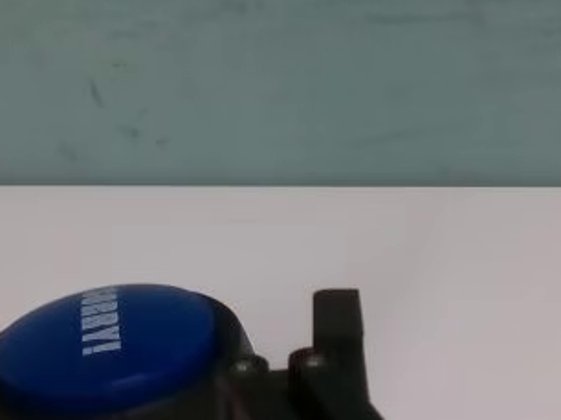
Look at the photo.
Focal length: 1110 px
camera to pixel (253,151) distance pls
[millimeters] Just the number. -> 529
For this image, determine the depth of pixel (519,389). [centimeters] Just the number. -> 33.9
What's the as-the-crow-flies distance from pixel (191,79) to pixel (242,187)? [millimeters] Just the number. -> 57
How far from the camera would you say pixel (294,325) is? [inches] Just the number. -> 15.5
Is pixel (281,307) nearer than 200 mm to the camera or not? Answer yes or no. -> no
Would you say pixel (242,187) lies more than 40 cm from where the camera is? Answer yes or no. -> yes
